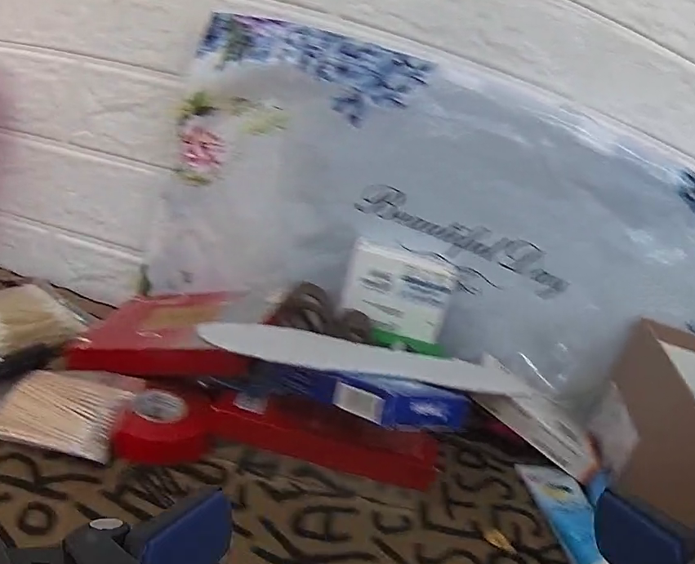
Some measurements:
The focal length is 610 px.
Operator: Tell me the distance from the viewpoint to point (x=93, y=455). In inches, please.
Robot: 12.0 inches
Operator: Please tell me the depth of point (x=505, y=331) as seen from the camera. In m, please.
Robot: 0.483 metres
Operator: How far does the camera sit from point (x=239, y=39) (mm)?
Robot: 428 millimetres
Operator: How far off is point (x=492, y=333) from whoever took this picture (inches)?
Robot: 19.1 inches
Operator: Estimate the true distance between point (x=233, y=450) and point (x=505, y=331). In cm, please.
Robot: 24.1 centimetres
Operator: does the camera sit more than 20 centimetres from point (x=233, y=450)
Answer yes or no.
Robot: Yes
